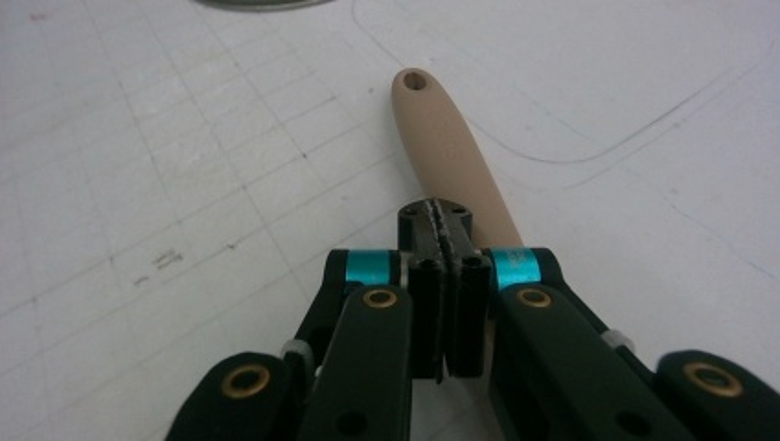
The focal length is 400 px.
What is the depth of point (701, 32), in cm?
16.5
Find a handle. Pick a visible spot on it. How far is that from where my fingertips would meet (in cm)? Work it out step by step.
Where the fingertips would meet: at (421, 243), depth ~ 11.2 cm
Handle: at (442, 151), depth ~ 11.8 cm
Forward = object depth - fingertip depth = 11.8 - 11.2 = 0.6 cm
Right of the fingertips ~ 0.7 cm
Down from the fingertips ~ -2.7 cm
Straight-line distance = sqrt(forward**2 + right**2 + down**2) = sqrt(0.6**2 + 0.7**2 + (-2.7)**2) = 2.9 cm
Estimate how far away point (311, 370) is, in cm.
6.8
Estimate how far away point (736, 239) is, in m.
0.115
